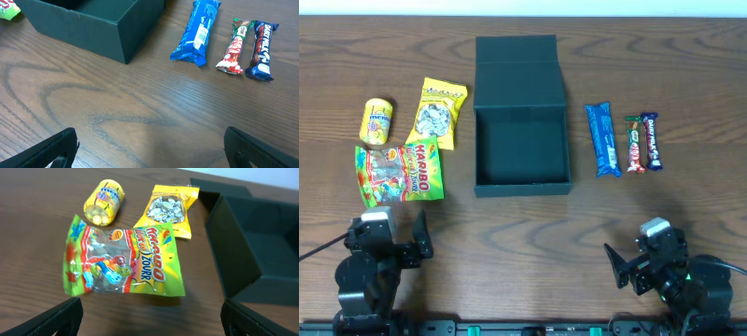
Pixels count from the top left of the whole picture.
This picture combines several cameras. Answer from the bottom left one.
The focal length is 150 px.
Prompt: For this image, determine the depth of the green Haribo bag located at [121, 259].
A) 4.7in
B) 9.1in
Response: B

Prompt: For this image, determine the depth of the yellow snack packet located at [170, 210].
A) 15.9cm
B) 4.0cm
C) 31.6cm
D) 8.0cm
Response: C

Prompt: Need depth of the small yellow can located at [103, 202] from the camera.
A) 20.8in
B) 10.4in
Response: B

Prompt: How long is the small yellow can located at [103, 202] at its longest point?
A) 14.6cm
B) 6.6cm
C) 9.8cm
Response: C

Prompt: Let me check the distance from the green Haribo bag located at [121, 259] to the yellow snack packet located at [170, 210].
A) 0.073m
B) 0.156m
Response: B

